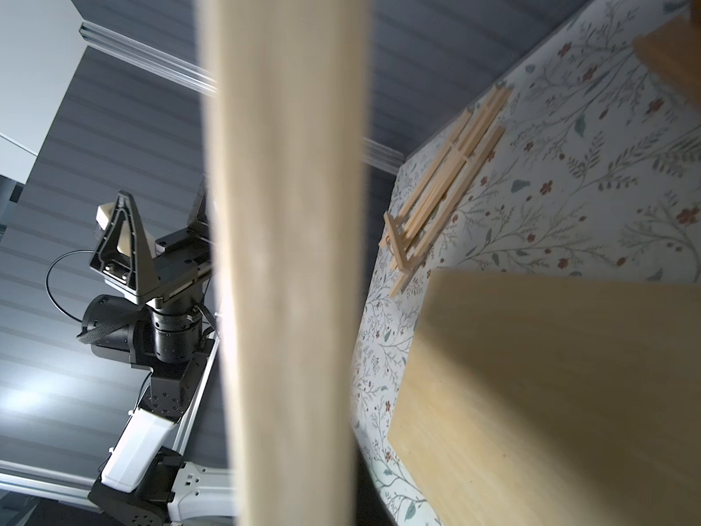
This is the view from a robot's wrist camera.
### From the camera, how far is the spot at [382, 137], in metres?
0.834 m

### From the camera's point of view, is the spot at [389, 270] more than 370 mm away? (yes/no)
Yes

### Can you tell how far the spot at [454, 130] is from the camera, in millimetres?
646 mm

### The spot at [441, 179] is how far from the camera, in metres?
0.616 m

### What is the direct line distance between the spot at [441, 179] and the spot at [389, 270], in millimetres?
248 mm

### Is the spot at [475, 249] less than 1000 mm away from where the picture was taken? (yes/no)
Yes

